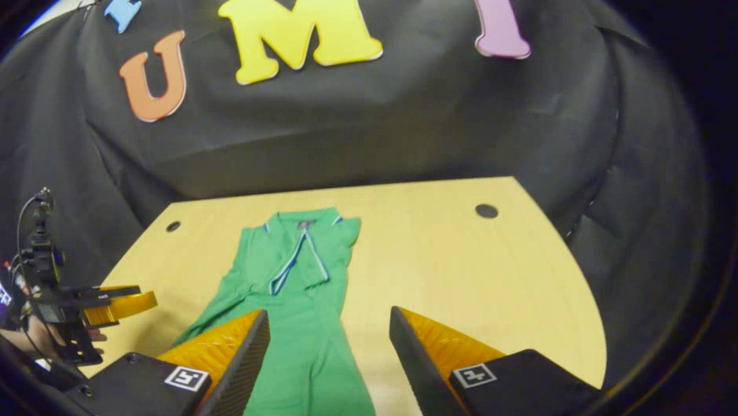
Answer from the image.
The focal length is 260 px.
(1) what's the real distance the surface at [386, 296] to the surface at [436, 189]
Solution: Close to 365 mm.
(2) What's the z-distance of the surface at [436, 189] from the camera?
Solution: The depth is 638 mm.
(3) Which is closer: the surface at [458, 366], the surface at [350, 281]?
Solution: That's the surface at [458, 366].
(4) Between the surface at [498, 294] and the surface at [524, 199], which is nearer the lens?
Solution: That's the surface at [498, 294].
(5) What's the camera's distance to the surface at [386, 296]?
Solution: Roughly 374 mm.
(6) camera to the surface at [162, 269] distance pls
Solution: The camera is 445 mm from the surface at [162, 269].
